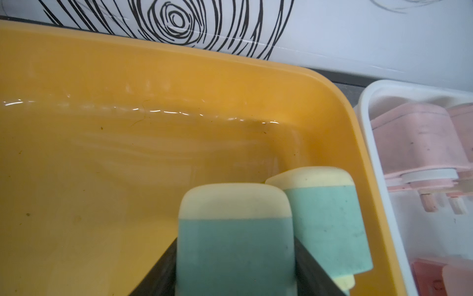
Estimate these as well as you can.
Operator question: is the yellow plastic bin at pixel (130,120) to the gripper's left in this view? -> Yes
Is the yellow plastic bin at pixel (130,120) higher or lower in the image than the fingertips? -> Higher
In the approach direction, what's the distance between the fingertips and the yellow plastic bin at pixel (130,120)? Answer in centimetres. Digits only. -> 10.7
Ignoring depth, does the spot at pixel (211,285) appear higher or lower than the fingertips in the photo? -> Lower
